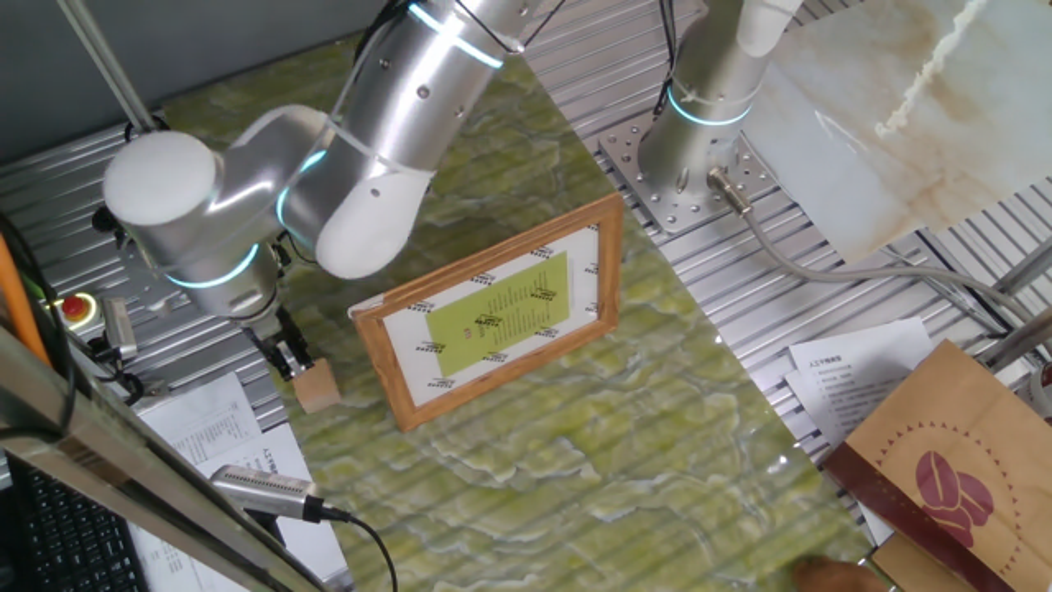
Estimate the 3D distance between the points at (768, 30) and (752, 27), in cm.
3.3
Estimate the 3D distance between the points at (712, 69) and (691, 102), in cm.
7.1
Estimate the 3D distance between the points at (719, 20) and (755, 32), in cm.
4.8
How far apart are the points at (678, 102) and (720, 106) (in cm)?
6.5
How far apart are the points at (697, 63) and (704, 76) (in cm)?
2.0
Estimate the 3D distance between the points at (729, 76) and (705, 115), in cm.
7.9
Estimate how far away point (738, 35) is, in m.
0.940
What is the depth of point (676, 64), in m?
1.063
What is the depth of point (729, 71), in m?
0.998
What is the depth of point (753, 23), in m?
0.909
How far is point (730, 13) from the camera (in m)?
0.919
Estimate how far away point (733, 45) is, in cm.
95.9
